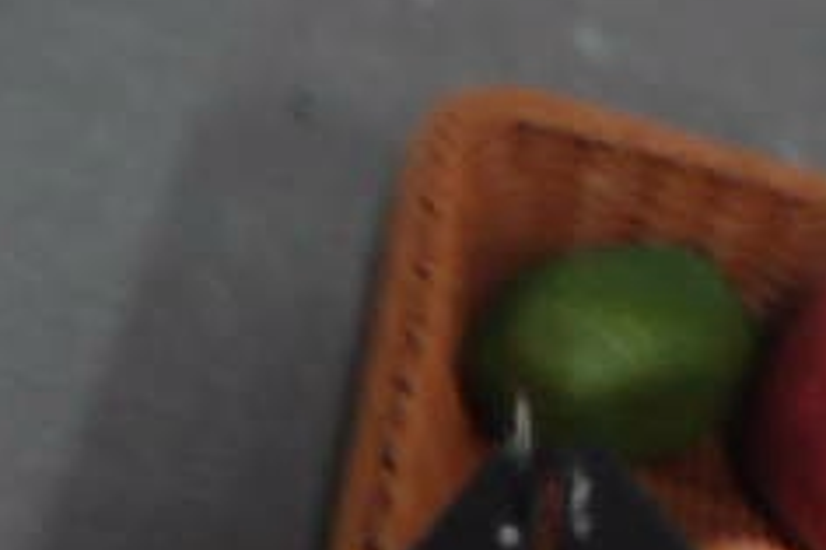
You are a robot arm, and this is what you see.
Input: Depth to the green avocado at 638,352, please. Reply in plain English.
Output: The green avocado at 638,352 sits about 38.2 centimetres away.
